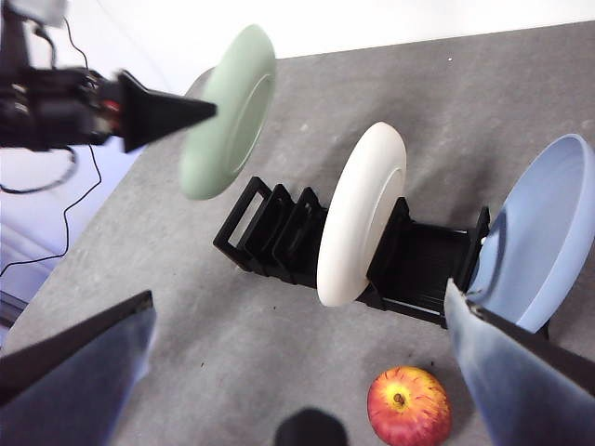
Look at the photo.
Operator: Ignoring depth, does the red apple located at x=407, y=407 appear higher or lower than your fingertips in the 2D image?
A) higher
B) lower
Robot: B
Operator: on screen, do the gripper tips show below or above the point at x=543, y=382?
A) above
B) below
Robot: A
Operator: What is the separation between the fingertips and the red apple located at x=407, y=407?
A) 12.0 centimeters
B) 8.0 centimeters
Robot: B
